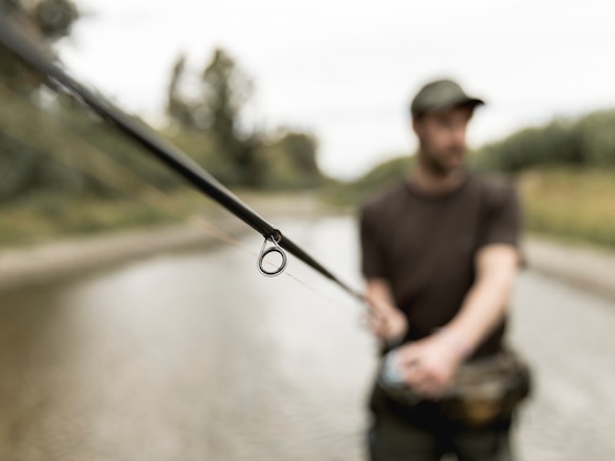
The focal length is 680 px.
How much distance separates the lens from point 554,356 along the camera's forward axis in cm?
672

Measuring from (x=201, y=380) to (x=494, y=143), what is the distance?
25445 millimetres

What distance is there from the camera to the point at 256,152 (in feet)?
207

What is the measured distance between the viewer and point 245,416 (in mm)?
5125

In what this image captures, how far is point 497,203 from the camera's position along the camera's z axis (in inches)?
80.3

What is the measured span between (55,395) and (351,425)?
257cm

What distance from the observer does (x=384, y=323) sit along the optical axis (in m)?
2.07

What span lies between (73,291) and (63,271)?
2.92 metres

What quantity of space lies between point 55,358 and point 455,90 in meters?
6.05

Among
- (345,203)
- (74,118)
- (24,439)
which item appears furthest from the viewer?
(345,203)

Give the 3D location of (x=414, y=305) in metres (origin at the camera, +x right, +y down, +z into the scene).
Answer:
(0.33, 0.23, 2.09)

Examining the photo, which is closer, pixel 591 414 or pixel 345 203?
pixel 591 414

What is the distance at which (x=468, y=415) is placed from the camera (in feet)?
6.60

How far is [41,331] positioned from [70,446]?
12.6 feet

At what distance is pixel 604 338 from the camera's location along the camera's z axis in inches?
290

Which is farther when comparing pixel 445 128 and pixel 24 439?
pixel 24 439

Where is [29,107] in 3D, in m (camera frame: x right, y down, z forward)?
(-8.36, -3.69, 20.36)

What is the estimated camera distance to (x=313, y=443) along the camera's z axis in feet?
14.9

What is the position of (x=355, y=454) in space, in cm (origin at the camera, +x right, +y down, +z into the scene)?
(31, 144, 438)

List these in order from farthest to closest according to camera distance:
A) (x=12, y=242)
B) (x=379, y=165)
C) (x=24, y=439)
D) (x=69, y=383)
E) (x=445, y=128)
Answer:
(x=379, y=165), (x=12, y=242), (x=69, y=383), (x=24, y=439), (x=445, y=128)

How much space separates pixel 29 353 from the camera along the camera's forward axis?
7062 mm

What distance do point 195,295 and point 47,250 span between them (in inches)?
301

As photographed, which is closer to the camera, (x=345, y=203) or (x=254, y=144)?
(x=345, y=203)
